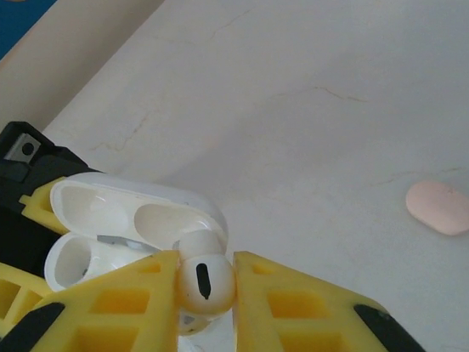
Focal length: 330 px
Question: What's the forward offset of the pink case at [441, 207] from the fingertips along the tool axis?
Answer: Roughly 7.6 in ahead of the tips.

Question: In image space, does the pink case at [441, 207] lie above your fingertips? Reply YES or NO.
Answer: YES.

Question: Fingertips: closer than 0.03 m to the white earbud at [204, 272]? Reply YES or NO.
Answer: YES

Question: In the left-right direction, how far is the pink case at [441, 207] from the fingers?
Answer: 8.9 in to the right, approximately.

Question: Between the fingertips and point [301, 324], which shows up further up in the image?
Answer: In the image, the fingertips appear further up.

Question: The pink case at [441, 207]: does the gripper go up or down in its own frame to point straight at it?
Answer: The gripper should go down.

